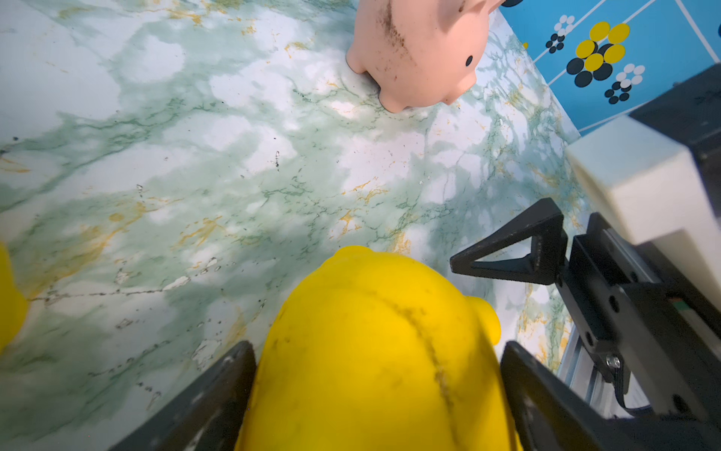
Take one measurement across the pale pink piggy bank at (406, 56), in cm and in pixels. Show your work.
True size: about 11.7 cm
Opposite edges: (346, 56), (480, 56)
Size in pixels = 480 - 346 = 134 px
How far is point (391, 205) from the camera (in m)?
0.213
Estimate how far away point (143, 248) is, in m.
0.129
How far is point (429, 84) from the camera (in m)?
0.207
